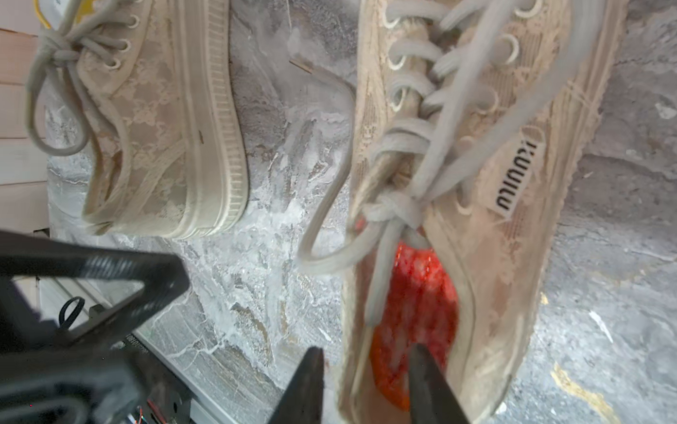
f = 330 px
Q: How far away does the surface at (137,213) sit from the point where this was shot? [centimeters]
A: 21.1 centimeters
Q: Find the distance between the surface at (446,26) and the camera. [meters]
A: 0.098 meters
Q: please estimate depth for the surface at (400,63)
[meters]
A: 0.104 meters
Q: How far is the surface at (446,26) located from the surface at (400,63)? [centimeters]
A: 1.8 centimeters
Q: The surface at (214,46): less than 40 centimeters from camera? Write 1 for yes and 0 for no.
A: 1
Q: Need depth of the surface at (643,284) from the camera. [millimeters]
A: 127 millimeters
